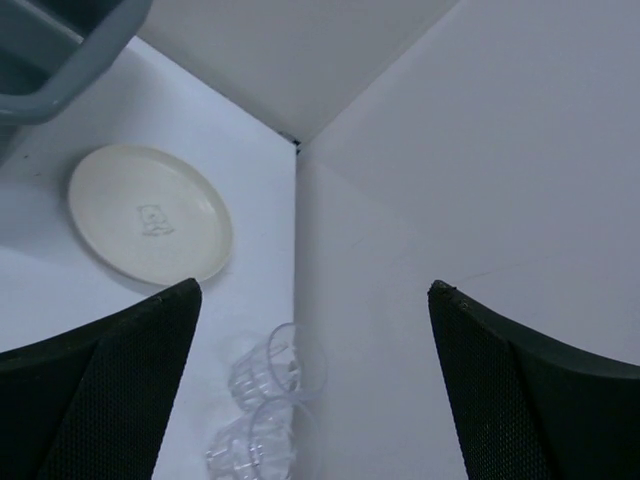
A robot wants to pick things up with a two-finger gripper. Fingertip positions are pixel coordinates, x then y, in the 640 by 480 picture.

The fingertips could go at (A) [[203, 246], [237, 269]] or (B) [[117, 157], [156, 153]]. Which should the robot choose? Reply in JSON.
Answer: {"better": "A", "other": "finger_hits_object"}

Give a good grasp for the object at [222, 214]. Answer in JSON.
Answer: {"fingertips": [[131, 137], [144, 173]]}

